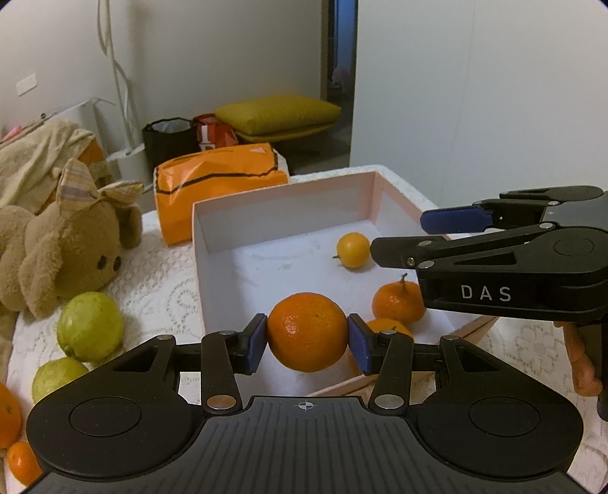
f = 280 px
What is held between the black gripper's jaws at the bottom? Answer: a round orange fruit
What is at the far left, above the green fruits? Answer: a brown plush toy
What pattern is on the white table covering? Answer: a lacy floral pattern
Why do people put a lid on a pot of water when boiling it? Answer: The lid traps heat, so the water boils faster.
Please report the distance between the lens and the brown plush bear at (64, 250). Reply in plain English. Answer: Estimated at 18.9 centimeters.
